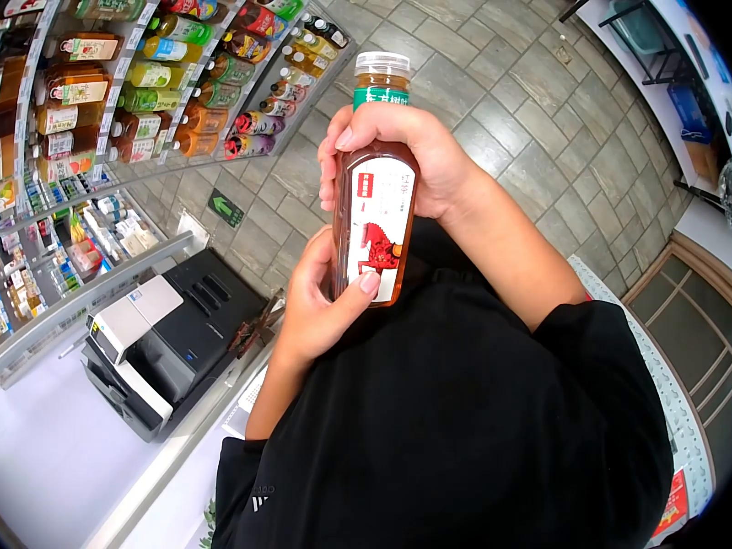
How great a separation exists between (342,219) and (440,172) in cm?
7.9

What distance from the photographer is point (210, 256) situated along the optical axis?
5.361ft

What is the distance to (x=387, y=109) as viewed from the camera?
0.15 m

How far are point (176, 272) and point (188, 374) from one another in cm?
59.3

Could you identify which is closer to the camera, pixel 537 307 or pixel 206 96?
pixel 537 307

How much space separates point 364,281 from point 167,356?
4.656 feet

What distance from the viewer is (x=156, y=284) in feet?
3.96

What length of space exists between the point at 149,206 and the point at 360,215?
7.564ft

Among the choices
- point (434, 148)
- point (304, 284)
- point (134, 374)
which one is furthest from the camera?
point (134, 374)

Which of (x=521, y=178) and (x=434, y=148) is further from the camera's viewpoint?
(x=521, y=178)

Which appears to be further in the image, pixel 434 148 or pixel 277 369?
pixel 277 369

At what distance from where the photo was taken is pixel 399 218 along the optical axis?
0.20 meters

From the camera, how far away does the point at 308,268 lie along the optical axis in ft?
0.82

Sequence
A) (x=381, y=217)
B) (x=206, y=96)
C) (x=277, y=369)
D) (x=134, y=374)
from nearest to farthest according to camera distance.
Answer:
(x=381, y=217) < (x=277, y=369) < (x=206, y=96) < (x=134, y=374)

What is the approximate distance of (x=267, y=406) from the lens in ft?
0.97

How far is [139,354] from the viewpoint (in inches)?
46.80

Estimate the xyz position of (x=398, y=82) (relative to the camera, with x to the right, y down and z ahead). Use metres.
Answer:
(0.026, -0.135, 0.164)

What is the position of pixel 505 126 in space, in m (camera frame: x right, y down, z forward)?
(0.652, -0.669, 1.049)

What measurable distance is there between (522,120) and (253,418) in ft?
4.75

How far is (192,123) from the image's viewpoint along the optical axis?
0.73 meters

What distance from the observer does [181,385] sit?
3.822 feet

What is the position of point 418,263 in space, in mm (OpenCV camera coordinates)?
(63, -13, 334)

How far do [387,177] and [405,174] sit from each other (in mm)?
14
